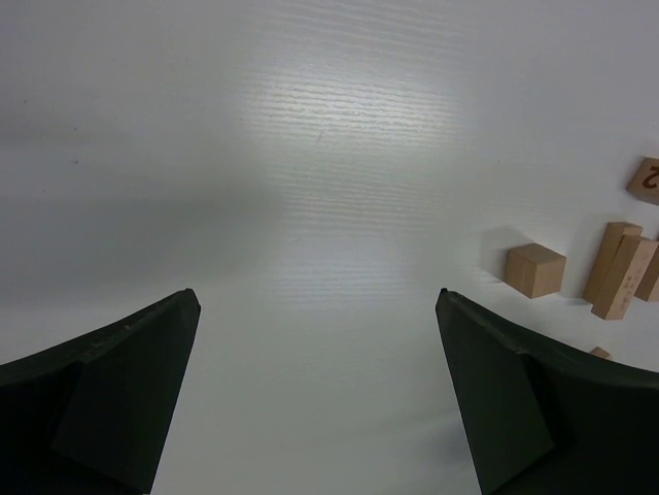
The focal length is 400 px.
lateral correction for the cube = right
tool tip to the cube along axis = 94 mm
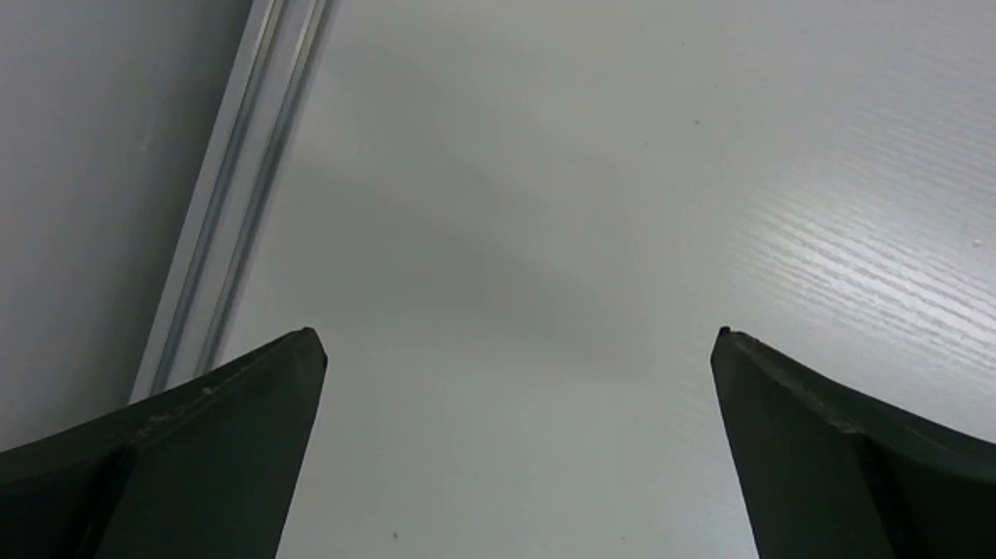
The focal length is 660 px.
lateral correction for the edge rail at 252,145 = left
tool tip to the edge rail at 252,145 along axis = 167 mm
